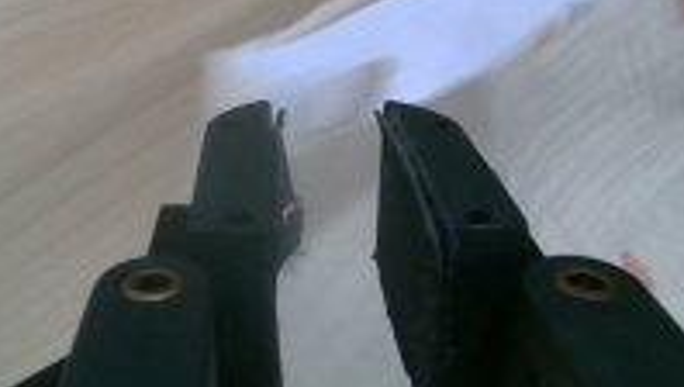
[INFO] point <633, 205> depth (from camera): 28.9 centimeters
[INFO] point <633, 205> to point <295, 298> dist: 14.0 centimeters
[INFO] point <471, 378> depth estimate: 8.0 centimeters
[INFO] point <544, 160> z distance from camera: 28.3 centimeters
[INFO] closest to lens, point <471, 195> or point <295, 298>: point <471, 195>
